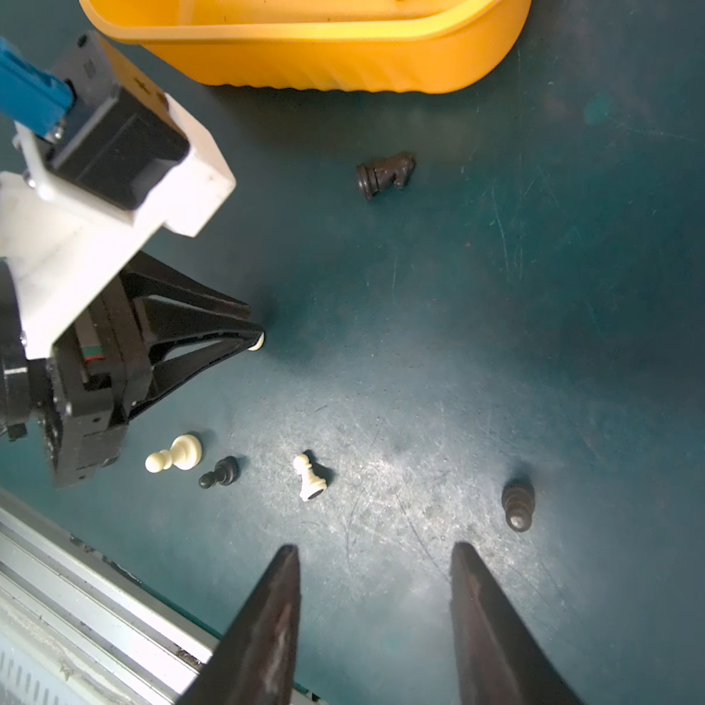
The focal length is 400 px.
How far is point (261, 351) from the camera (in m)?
0.256
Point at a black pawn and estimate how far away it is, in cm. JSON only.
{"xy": [517, 497], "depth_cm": 19.4}
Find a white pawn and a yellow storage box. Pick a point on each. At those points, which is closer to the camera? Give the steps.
White pawn: pixel (185, 453), depth ≈ 26.2 cm
Yellow storage box: pixel (329, 45), depth ≈ 17.4 cm
Comparison: 17.4 < 26.2
Answer: yellow storage box
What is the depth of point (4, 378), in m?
0.138
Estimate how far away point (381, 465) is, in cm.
23.0
